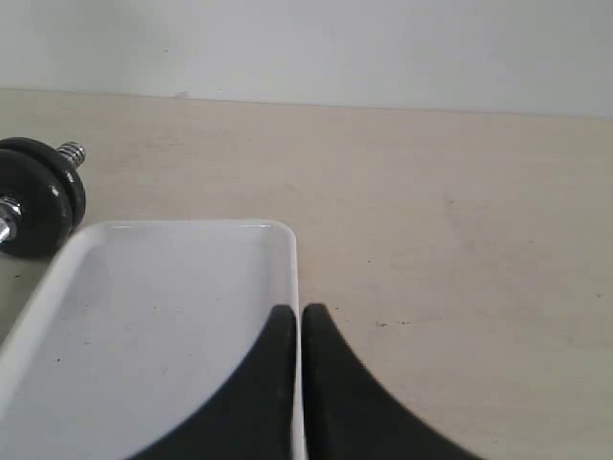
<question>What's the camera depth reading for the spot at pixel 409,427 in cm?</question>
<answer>The distance from the camera to the spot at pixel 409,427 is 6.6 cm.</answer>
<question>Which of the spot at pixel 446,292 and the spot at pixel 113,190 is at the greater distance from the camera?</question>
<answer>Between the spot at pixel 446,292 and the spot at pixel 113,190, the one lying at greater depth is the spot at pixel 113,190.</answer>
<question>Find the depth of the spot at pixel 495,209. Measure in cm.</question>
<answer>Looking through the camera, the spot at pixel 495,209 is about 47.0 cm away.</answer>
